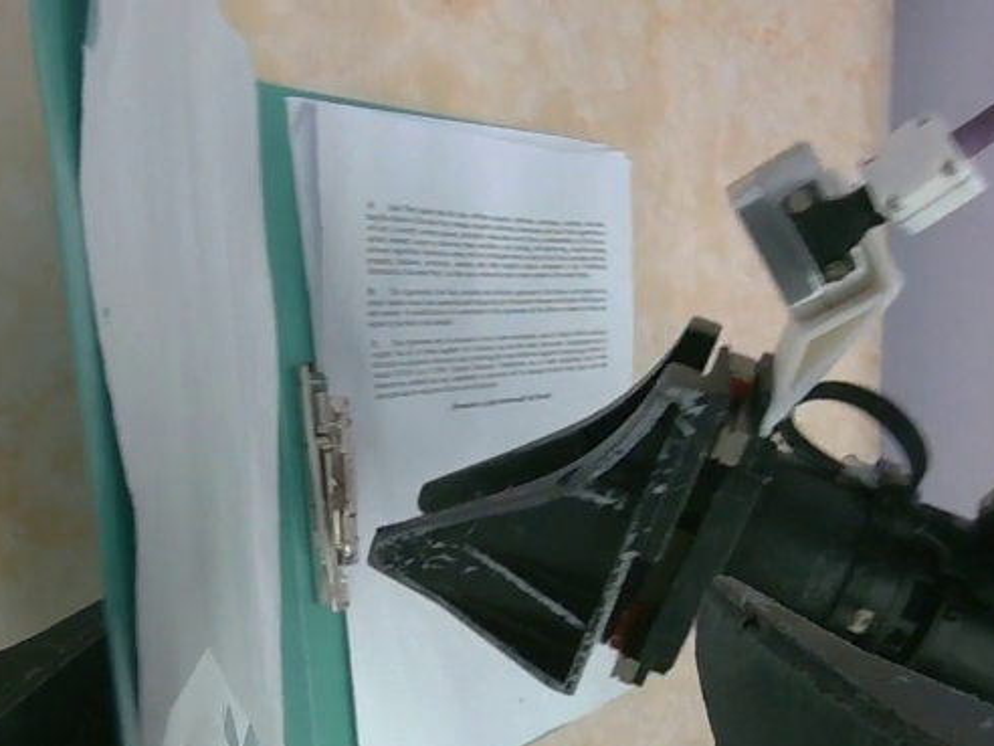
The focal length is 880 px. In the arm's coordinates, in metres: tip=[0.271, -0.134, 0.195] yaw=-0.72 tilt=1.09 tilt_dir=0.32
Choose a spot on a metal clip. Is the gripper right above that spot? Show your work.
Metal clip: pixel (324, 409)
Going straight down, the gripper lands at: (45, 545)
Gap right in the image ≈ 0.110 m
Gap up in the image ≈ 0.051 m
Image right, in the arm's axes = (cos(yaw), sin(yaw)) = (cos(-0.72), sin(-0.72)) = (0.752, -0.659)
Image up, in the arm's axes = (-sin(yaw), cos(yaw)) = (0.659, 0.752)
Move = gap right × image right + gap up × image up = 0.110 × (0.752, -0.659) + 0.051 × (0.659, 0.752) = (0.116, -0.034) m
New position = tip + move = (0.271, -0.134) + (0.116, -0.034) = (0.387, -0.168) m
Length of the move = √(0.116² + (-0.034)²) = 0.121 m
Lined up (within 0.02 m)? 0.121 ≥ 0.02, so no
